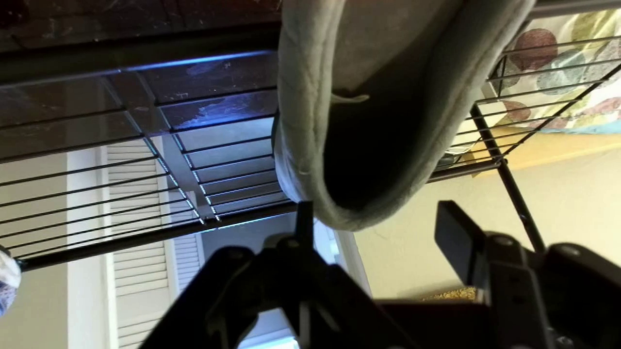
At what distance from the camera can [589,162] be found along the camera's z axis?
1.238m

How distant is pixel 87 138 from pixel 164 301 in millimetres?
1042

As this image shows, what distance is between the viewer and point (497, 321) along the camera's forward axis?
7.7cm

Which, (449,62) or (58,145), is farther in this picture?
(58,145)

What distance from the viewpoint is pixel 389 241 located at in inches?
49.59

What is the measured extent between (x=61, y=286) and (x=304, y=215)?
1.134 m

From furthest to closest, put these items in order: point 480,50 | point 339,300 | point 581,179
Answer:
point 581,179
point 480,50
point 339,300

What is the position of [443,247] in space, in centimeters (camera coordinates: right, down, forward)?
(5.8, 3.1, 15.8)

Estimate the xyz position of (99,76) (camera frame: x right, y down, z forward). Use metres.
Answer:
(-0.103, -0.049, 0.173)

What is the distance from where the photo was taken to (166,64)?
17.5cm

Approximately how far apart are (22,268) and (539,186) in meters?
1.371

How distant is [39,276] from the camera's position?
1.003m

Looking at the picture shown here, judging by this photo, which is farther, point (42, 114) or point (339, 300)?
point (42, 114)

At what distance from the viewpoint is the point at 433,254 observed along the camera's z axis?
1.247 meters

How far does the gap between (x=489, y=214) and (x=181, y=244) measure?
1208 millimetres

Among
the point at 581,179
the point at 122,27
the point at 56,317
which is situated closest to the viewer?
the point at 122,27

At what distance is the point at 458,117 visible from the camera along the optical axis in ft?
0.579

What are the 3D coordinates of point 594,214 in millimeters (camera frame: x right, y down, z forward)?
(942, 123, 1192)

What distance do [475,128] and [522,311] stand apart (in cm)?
48.5

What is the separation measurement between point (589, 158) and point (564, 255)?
1.437 meters

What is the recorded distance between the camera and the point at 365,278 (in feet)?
3.982

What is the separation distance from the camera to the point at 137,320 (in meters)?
1.260

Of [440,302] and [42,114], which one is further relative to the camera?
[42,114]
